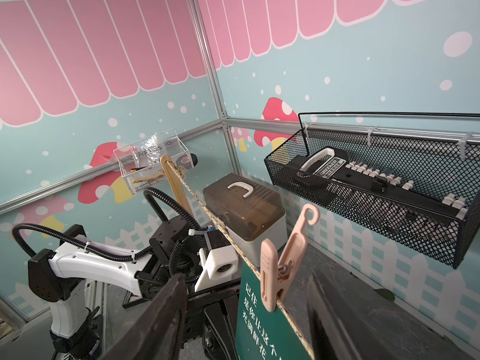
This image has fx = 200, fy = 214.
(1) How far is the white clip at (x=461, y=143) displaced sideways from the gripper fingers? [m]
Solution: Right by 0.32 m.
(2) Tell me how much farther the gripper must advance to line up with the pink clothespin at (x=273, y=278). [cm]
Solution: 3 cm.
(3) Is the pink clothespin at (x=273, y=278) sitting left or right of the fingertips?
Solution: Right.
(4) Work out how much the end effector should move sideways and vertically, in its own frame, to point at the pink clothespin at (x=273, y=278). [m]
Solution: Right by 0.01 m and down by 0.03 m.
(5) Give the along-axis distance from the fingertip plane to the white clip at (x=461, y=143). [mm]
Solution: 233 mm.
